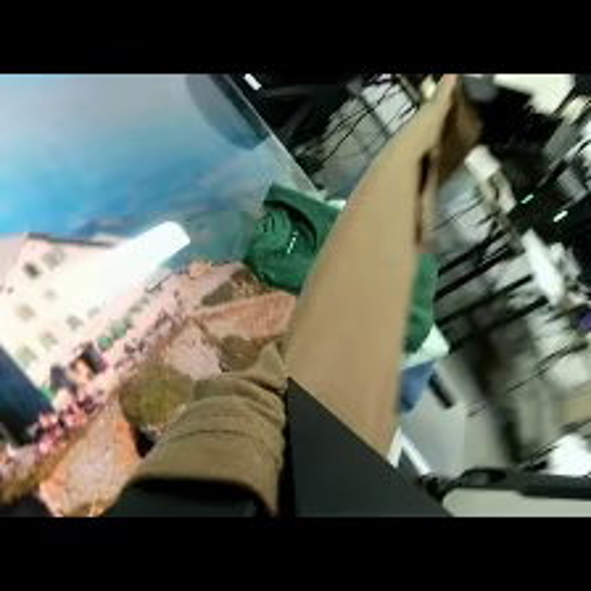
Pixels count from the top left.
- Find the distance between the spot at (x=418, y=370) and the camera.
- ~103.0 centimeters.
- Distance between the spot at (x=96, y=117) and the spot at (x=431, y=468) please
- ~72.6 centimeters.
- How far does the camera sit from the spot at (x=80, y=296)?
- ~64.2 centimeters.
